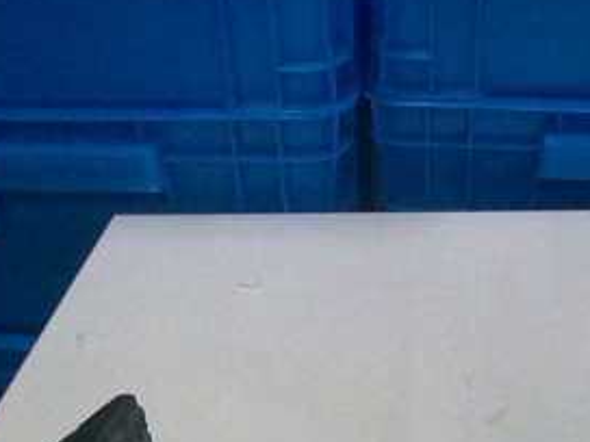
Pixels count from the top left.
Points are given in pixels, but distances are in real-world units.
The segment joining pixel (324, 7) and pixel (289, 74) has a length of 0.042 meters.
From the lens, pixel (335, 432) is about 0.357 meters away.
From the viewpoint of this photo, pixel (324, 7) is 0.470 meters away.
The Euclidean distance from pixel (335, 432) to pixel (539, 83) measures 0.251 meters.
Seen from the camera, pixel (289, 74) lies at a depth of 0.487 meters.
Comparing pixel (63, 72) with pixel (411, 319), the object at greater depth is pixel (63, 72).
